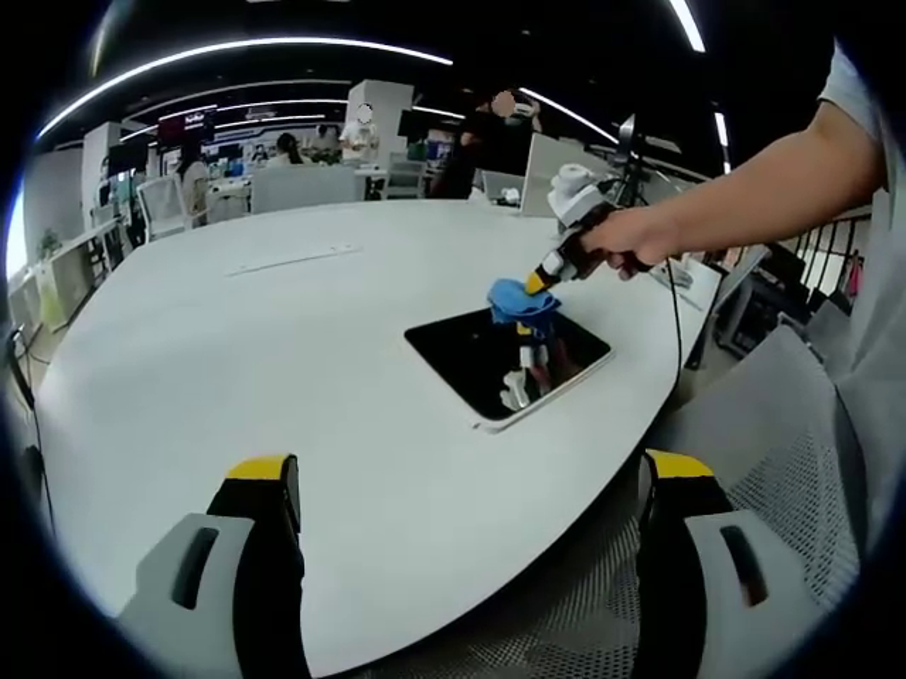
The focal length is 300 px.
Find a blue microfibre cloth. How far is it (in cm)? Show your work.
Pixel: (514, 304)
Edge pixels: (487, 295), (551, 316)
Apparent span = √((551 - 487)² + (316 - 295)²) = 67 px
True span ≈ 9.6 cm
Distance from the camera = focal length · true span / apparent span = 300 · 9.6 / 67 = 43.0 cm
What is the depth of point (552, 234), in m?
0.978
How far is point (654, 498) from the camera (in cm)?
7.1
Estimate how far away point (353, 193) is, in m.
1.078
